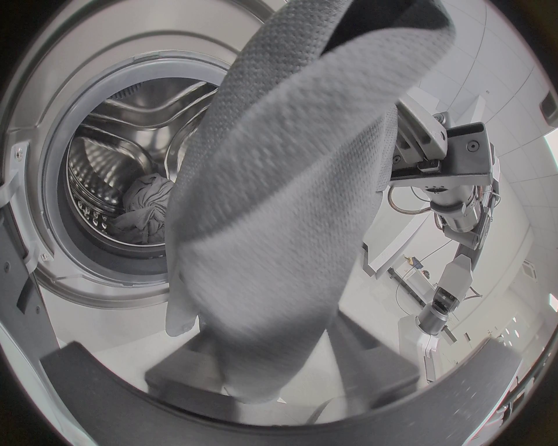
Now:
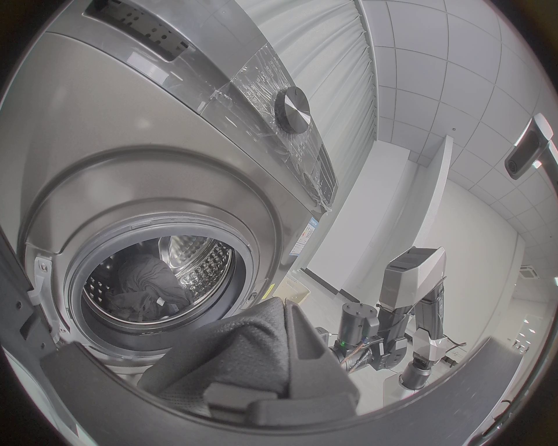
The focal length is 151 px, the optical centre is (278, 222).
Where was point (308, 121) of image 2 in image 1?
out of view
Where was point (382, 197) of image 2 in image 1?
hidden
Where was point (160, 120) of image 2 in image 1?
out of view
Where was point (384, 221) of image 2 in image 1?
hidden
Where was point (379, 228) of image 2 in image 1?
hidden
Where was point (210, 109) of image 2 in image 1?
out of view
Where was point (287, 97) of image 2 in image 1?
out of view
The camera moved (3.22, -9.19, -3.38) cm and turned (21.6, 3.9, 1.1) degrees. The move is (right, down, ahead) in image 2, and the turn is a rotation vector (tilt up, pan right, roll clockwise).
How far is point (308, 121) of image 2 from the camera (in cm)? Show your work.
Match in image 1: out of view, so can't triangulate
Depth by eye ≈ 17.8 cm
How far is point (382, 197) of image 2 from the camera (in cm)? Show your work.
Match in image 1: hidden, so can't triangulate
Depth by eye ≈ 214.8 cm
